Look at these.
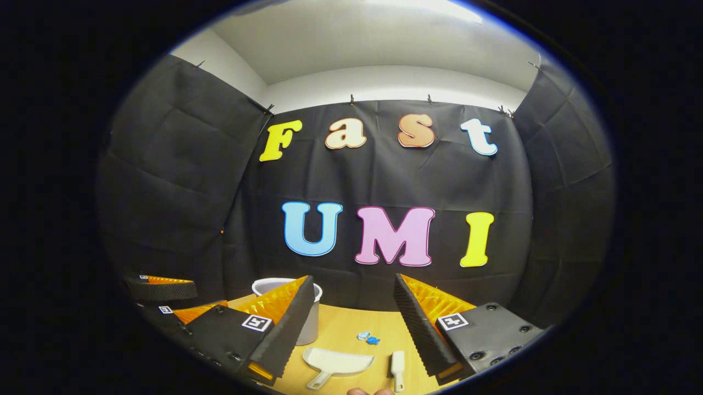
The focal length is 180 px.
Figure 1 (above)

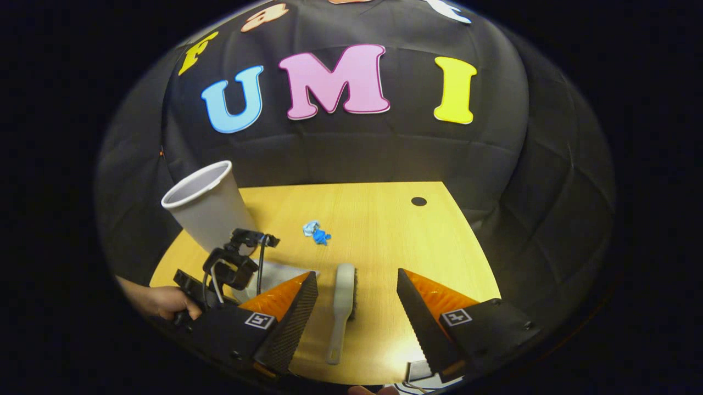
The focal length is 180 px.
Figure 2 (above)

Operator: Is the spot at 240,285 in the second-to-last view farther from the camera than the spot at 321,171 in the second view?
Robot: yes
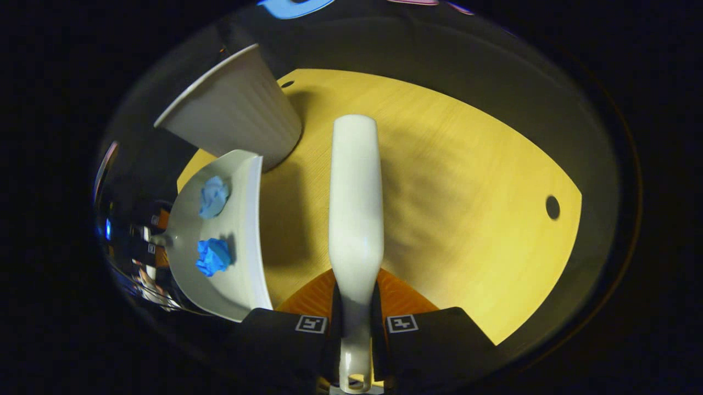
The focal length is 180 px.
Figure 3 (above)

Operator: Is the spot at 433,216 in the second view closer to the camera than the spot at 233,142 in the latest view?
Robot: no
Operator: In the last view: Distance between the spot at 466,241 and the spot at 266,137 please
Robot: about 30.8 centimetres
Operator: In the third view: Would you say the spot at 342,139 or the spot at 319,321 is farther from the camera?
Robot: the spot at 342,139
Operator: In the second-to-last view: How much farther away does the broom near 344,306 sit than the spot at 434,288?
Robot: about 15.7 centimetres
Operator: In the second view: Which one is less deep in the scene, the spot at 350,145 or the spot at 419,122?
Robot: the spot at 419,122
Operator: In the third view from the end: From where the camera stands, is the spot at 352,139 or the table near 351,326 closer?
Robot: the table near 351,326
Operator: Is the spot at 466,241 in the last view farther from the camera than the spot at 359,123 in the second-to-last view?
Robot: no
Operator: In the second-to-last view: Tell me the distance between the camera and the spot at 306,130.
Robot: about 57.4 centimetres
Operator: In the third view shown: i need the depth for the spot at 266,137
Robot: about 21.0 centimetres
